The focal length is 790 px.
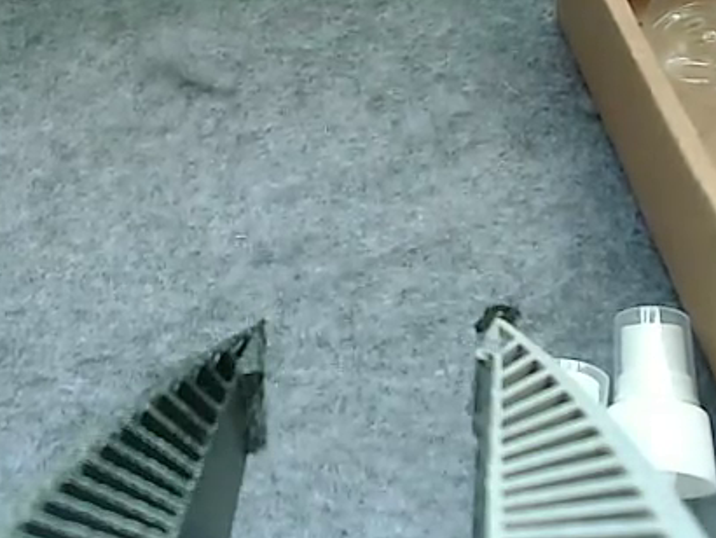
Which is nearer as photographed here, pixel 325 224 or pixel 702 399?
pixel 702 399

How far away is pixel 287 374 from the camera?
0.217m

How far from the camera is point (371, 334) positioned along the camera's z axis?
0.220 m

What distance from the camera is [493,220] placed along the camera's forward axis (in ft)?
0.762

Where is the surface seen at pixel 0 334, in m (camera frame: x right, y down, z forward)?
(-0.108, 0.020, 0.233)

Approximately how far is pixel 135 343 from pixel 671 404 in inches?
5.54

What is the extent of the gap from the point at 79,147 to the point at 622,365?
18.3 cm

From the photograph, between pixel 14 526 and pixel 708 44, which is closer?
pixel 14 526

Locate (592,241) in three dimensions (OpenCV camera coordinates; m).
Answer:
(0.065, -0.008, 0.226)

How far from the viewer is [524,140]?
243 millimetres

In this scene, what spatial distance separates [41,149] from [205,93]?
60 millimetres

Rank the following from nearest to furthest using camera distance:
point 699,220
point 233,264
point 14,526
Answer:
1. point 14,526
2. point 699,220
3. point 233,264

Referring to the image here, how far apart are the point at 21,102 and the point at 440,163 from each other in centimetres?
15.3

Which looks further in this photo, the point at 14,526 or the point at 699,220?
the point at 699,220

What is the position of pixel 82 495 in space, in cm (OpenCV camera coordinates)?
(-3.3, 2.7, 9.3)

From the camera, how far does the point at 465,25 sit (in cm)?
26.7

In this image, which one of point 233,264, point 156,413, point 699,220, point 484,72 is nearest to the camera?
point 156,413

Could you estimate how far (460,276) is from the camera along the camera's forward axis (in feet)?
0.739

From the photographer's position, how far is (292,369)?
21.8 centimetres

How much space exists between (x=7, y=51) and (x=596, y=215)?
219 millimetres

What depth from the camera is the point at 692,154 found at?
186 mm

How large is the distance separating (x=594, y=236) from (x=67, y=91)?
0.185m

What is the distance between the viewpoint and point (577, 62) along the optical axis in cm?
24.7
